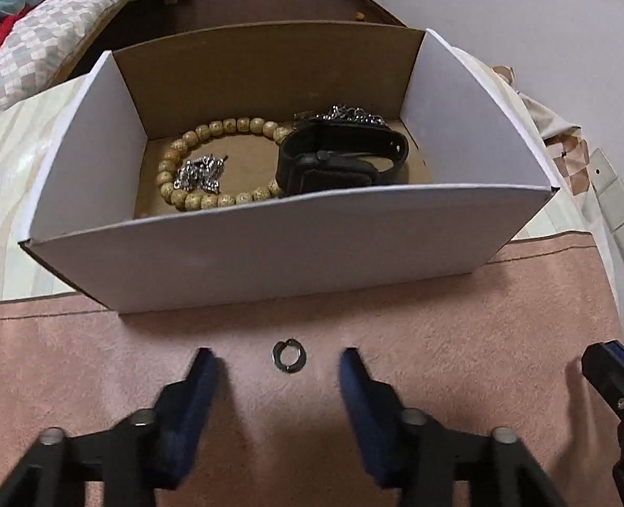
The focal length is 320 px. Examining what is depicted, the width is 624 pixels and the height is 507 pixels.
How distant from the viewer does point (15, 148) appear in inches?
6.96

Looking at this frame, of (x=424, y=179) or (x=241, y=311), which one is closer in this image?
(x=241, y=311)

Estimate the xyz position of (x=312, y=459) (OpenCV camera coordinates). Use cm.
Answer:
(0.2, 7.9, 10.6)

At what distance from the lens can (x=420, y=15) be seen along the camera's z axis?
3.282 feet

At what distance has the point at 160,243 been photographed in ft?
0.263

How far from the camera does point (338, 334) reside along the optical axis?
0.131 meters

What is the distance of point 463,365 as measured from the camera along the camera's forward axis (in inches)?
5.04

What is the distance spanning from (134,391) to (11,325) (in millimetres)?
90

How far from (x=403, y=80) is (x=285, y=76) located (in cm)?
7.2

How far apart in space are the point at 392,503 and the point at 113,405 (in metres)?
0.125

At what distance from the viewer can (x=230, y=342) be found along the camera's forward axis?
0.125 meters

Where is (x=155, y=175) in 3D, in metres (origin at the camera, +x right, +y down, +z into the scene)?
(-0.087, -0.045, 0.162)

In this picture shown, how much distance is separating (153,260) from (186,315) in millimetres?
49

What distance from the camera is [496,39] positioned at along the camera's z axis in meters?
0.687

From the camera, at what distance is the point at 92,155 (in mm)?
107

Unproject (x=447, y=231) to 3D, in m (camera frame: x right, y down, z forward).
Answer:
(0.047, -0.008, 0.104)

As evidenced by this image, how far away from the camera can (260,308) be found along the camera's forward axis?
0.437 ft

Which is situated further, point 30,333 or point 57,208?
point 30,333

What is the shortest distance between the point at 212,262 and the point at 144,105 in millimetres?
123

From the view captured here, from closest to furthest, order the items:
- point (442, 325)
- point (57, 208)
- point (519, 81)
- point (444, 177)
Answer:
1. point (57, 208)
2. point (442, 325)
3. point (444, 177)
4. point (519, 81)

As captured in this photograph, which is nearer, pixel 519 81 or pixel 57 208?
pixel 57 208

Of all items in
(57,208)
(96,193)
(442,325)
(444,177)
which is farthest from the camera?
(444,177)

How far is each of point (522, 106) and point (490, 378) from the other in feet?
0.870
